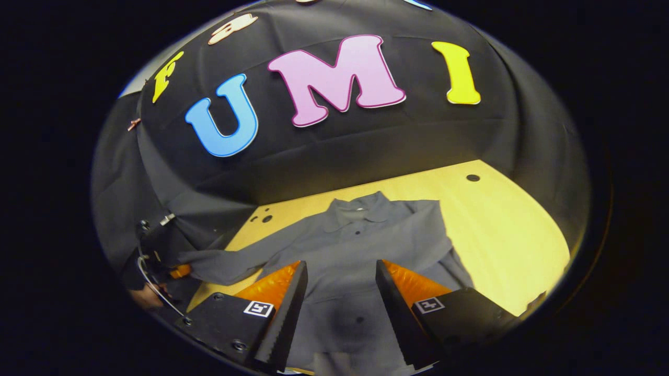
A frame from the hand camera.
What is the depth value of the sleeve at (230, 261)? Its depth is about 44.7 centimetres.
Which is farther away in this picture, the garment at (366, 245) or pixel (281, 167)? It's pixel (281, 167).
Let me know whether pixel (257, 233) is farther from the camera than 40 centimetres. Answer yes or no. yes
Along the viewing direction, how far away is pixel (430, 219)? About 36.1 centimetres from the camera.
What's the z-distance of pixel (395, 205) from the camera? I'd estimate 47.9 centimetres.
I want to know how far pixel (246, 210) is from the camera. It's about 76.3 centimetres away.
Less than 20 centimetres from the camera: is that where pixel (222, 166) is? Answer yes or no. no
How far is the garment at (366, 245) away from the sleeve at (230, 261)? The distance is about 46.1 centimetres.
